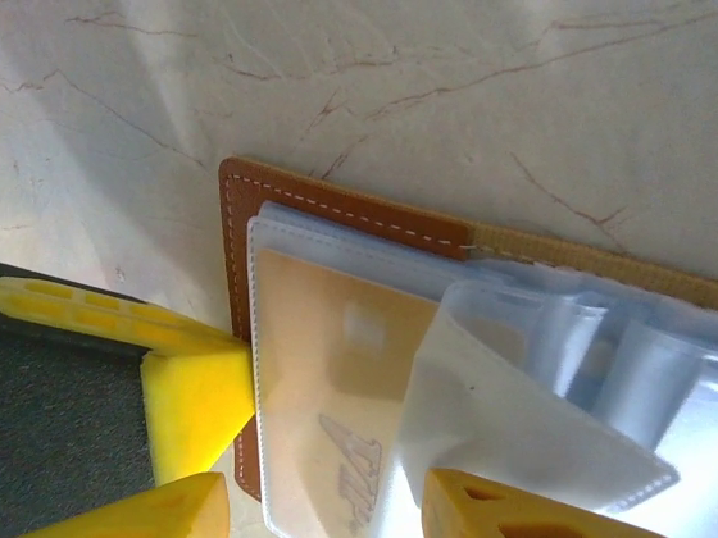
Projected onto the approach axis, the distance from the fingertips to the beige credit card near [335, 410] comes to eighteen millimetres.
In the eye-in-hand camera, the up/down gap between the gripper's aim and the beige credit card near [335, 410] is seven millimetres up.
